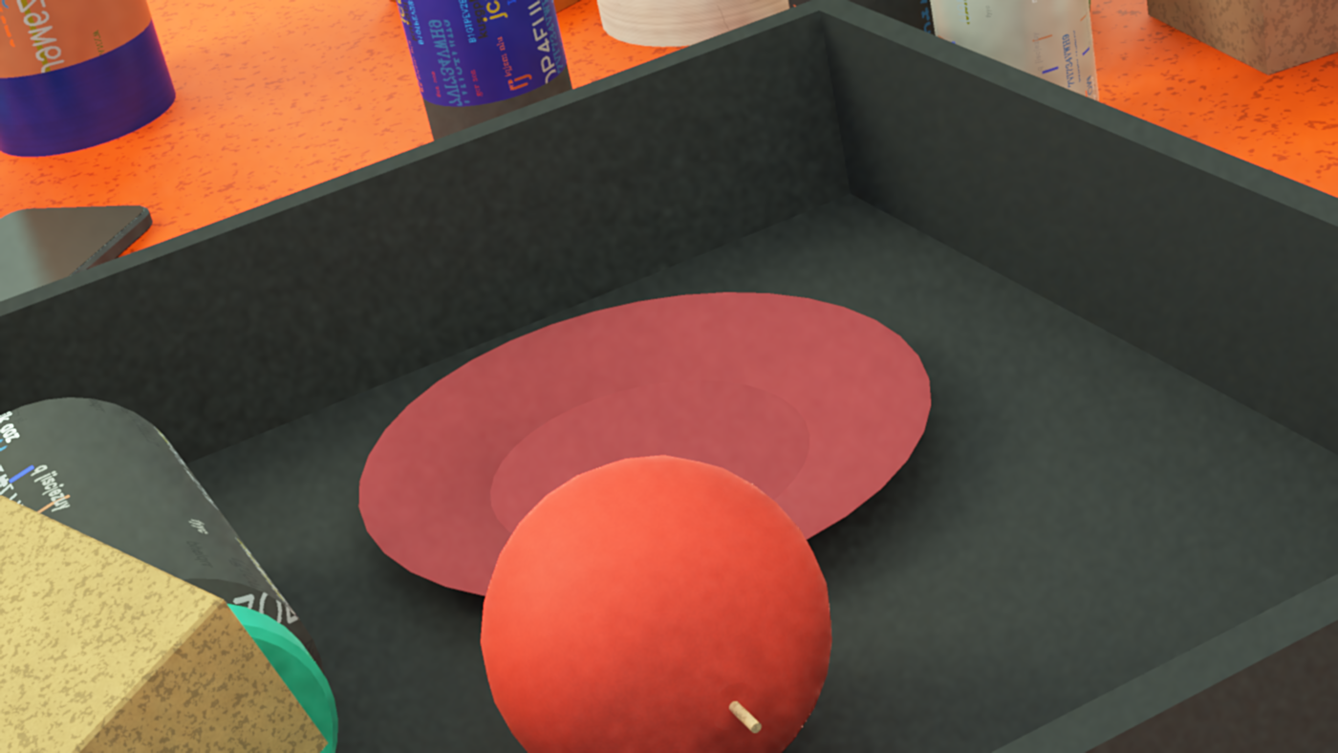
farthest of the surface at (157, 545) and the plate at pixel (639, 394): plate at pixel (639, 394)
the surface at (188, 580) distance to camera (inches): 21.0
lens-to-surface at (1258, 607) distance (inches): 22.2
